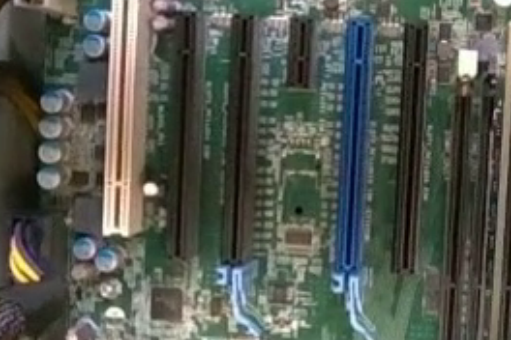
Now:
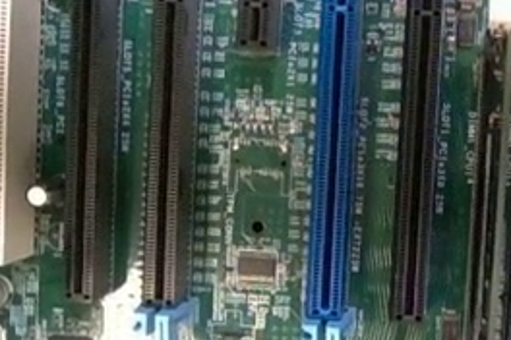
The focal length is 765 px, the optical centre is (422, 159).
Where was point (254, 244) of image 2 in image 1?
[297, 222]
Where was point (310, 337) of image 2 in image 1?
[338, 283]
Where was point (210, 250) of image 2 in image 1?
[265, 226]
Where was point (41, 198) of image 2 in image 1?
[153, 190]
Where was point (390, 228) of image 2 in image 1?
[391, 211]
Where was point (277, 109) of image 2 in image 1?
[313, 128]
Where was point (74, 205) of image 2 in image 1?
[175, 195]
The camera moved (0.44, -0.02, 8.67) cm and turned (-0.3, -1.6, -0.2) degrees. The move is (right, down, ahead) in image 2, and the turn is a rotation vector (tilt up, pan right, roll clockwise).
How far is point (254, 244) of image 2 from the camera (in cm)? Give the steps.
In image 1: (297, 222)
Lens distortion: small
With the camera's turn undone = (297, 222) rotated by (0.3, 1.6, 0.2) degrees = (319, 217)
Disparity in x = 319 - 254 = 65 px
Pixels from centre = 319 - 422 = -103 px
Depth = (focal length * move right - pixels from centre * move ahead) / disparity = (765 * 0.44 - (-103) * 8.67) / 65 = (336.6 - (-893.01)) / 65 = 1229.61 / 65 = 18.9 cm
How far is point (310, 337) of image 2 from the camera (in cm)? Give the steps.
In image 1: (338, 283)
Lens distortion: small
With the camera's turn undone = (338, 283) rotated by (0.3, 1.6, 0.2) degrees = (359, 278)
Disparity in y = 278 - 337 = -59 px
Pixels from centre = 278 - 159 = 119 px
Depth = (focal length * move down - pixels from centre * move ahead) / disparity = (765 * (-0.02) - 119 * 8.67) / (-59) = (-15.3 - 1031.73) / (-59) = -1047.03 / (-59) = 17.7 cm
